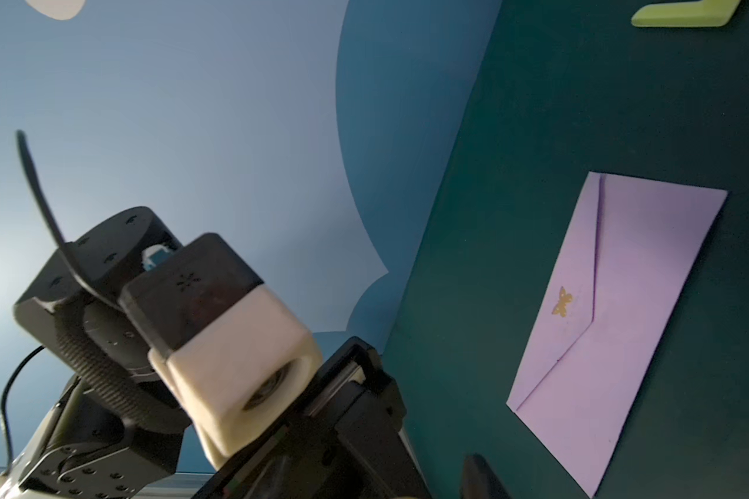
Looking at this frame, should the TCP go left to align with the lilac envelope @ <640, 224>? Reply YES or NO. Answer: NO.
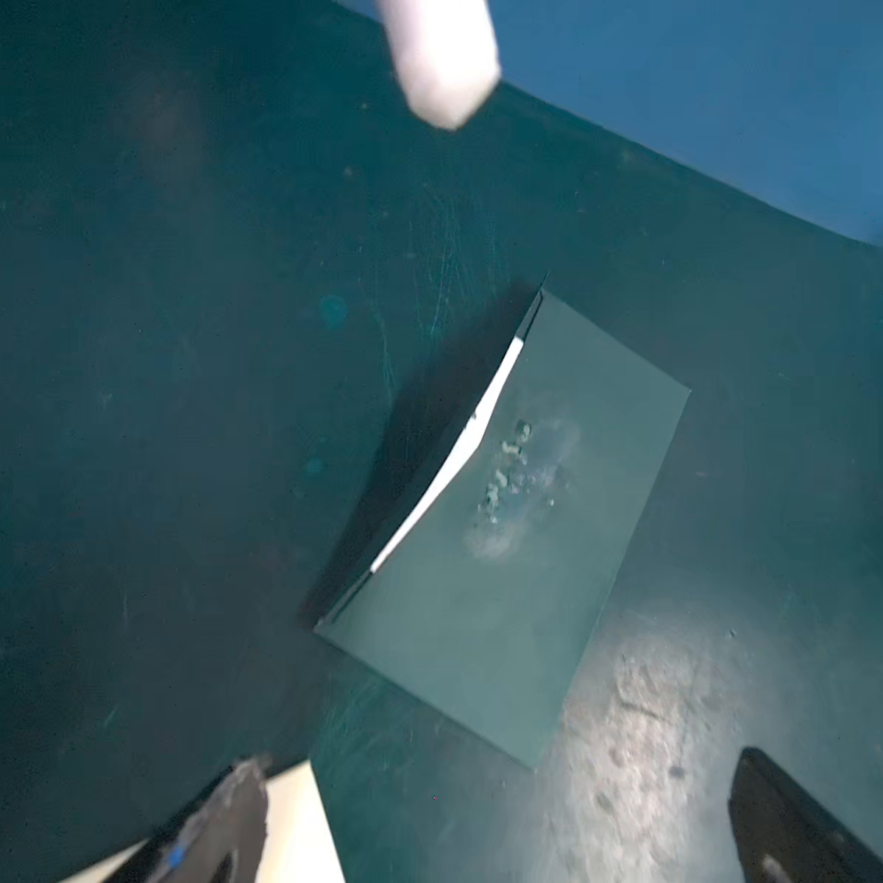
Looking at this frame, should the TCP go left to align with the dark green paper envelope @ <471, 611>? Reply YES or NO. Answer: YES.
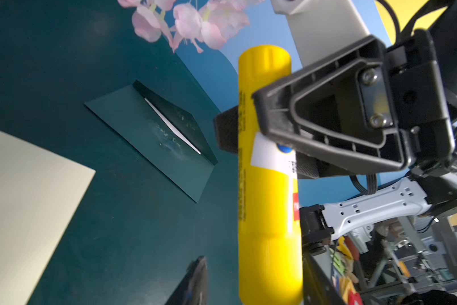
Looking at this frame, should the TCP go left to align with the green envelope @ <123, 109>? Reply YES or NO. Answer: YES.
